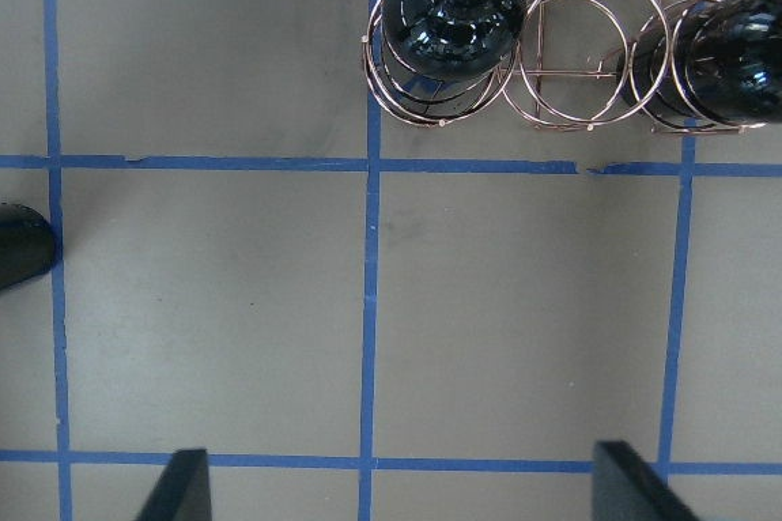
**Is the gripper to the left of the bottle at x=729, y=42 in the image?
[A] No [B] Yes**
B

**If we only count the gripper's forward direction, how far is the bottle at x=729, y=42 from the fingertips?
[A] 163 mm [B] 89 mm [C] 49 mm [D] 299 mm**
A

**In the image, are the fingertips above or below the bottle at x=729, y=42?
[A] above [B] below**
B

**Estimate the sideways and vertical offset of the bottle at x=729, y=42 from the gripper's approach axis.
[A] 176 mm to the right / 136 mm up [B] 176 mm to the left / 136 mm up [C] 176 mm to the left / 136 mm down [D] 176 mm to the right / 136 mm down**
A

